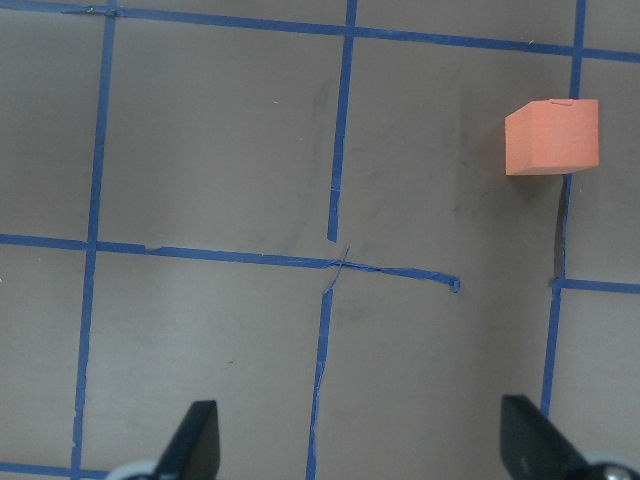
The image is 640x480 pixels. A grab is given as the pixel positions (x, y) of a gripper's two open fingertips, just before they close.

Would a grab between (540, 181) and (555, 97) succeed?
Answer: Yes

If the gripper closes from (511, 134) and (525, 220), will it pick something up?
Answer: No

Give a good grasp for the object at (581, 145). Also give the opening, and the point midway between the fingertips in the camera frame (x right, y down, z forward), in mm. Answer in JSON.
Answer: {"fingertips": [[540, 185], [557, 93]], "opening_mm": 90, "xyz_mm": [219, -98, 445]}

